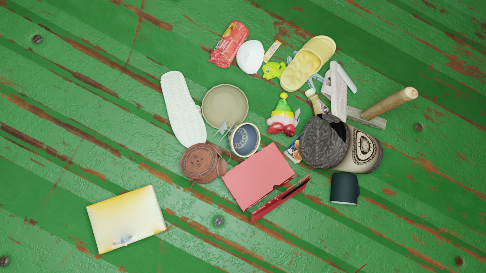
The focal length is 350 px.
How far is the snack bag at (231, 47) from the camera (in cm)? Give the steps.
Opposite edges: (242, 23), (216, 65)
True span parallel to the image plane ≈ 17.0 cm
Span in the image = sqrt((242 - 216)^2 + (65 - 23)^2) = 49 px
Depth = focal length * true span / span in the image = 350 * 17.0 / 49 = 121.4 cm
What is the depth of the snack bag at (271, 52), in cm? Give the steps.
Opposite edges: (279, 41), (263, 61)
True span parallel to the image plane ≈ 9.2 cm
Span in the image = sqrt((279 - 263)^2 + (61 - 41)^2) = 26 px
Depth = focal length * true span / span in the image = 350 * 9.2 / 26 = 123.8 cm
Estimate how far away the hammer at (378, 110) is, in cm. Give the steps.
Opposite edges: (346, 116), (418, 93)
True span parallel to the image plane ≈ 23.9 cm
Span in the image = sqrt((418 - 346)^2 + (116 - 93)^2) = 76 px
Depth = focal length * true span / span in the image = 350 * 23.9 / 76 = 110.1 cm
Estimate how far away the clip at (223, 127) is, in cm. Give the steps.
Opposite edges: (231, 114), (213, 137)
True span parallel to the image plane ≈ 9.4 cm
Span in the image = sqrt((231 - 213)^2 + (137 - 114)^2) = 29 px
Depth = focal length * true span / span in the image = 350 * 9.4 / 29 = 113.4 cm
